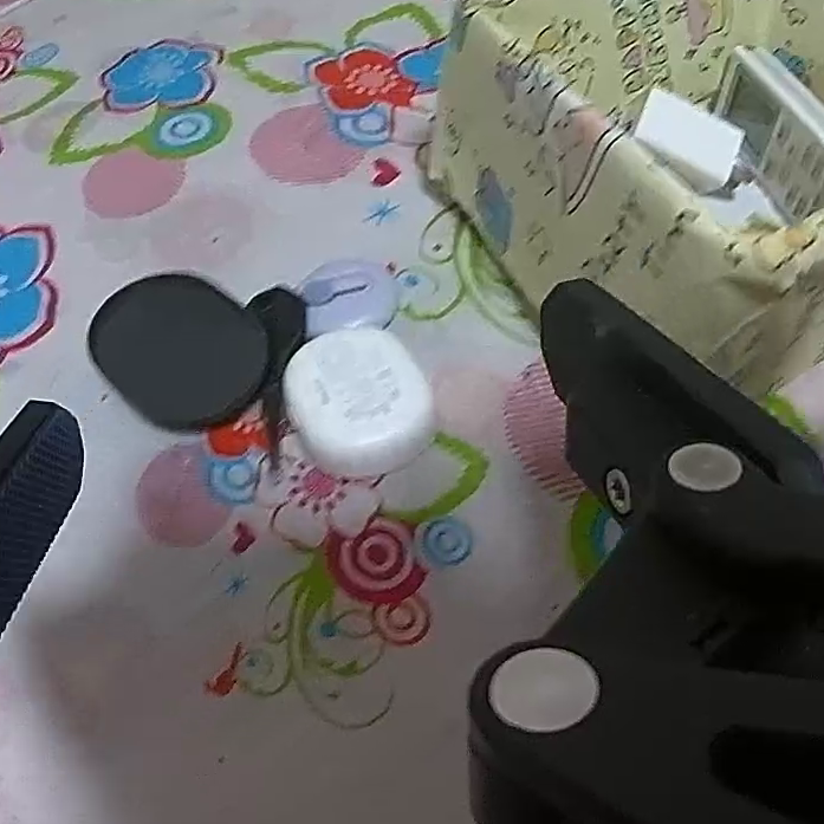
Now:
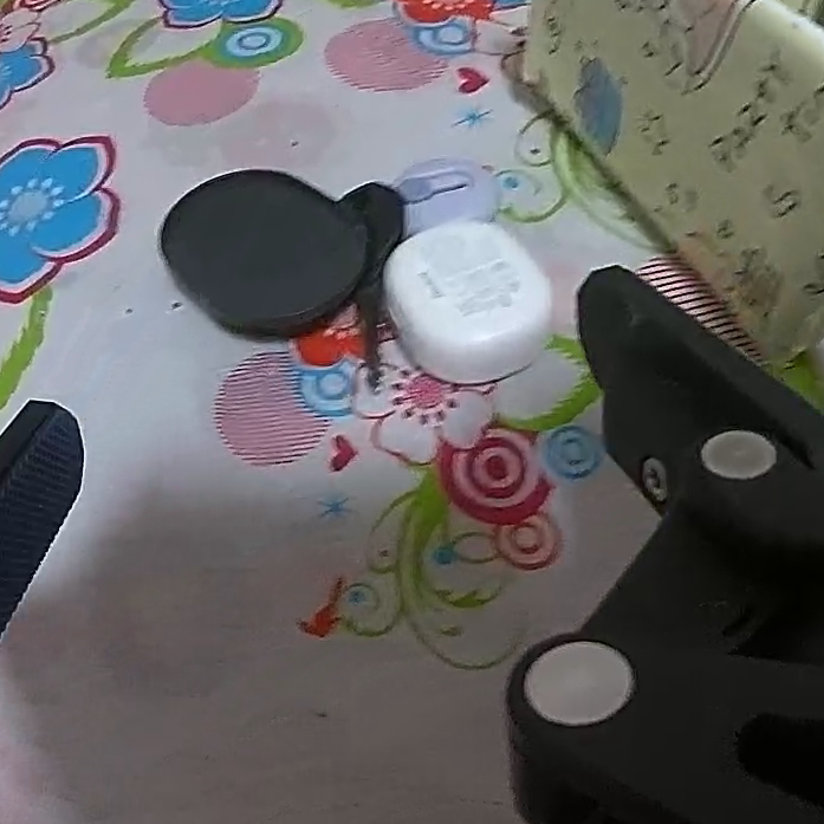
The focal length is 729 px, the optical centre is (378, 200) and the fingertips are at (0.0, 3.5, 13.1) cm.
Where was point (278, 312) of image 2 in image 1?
[189, 412]
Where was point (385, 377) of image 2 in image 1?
[284, 469]
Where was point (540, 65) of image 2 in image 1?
[444, 165]
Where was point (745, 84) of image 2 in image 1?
[608, 216]
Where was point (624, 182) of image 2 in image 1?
[518, 281]
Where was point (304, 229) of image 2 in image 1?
[213, 334]
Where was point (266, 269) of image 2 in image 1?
[179, 371]
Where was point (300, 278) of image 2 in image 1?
[209, 379]
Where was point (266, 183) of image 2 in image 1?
[182, 287]
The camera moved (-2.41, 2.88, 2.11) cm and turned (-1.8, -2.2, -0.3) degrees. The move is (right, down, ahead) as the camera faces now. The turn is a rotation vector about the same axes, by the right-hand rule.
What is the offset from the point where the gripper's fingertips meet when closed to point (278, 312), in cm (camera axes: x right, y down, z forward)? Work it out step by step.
Same point in image 1: (189, 412)
Lens distortion: too large to triangulate
Depth ≈ 20.4 cm
Right of the camera = (x − centre x) × depth / focal length = (278 − 378) × 20.4 / 729 = -2.8 cm
Down from the camera = (y − centre y) × depth / focal length = (312 − 200) × 20.4 / 729 = 3.1 cm
From the fingertips = (right, down, depth) − fingertips = (-2.8, 3.1, 20.4) − (0.0, 3.5, 13.1) = (-2.8, -0.4, 7.3) cm
Between the fingers? no
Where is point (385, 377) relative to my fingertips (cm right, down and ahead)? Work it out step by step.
Same point in image 1: (284, 469)
Lens distortion: too large to triangulate
Depth ≈ 20.6 cm
Right of the camera = (x − centre x) × depth / focal length = (385 − 378) × 20.6 / 729 = 0.2 cm
Down from the camera = (y − centre y) × depth / focal length = (377 − 200) × 20.6 / 729 = 5.0 cm
From the fingertips = (right, down, depth) − fingertips = (0.2, 5.0, 20.6) − (0.0, 3.5, 13.1) = (0.2, 1.5, 7.5) cm
Between the fingers? no
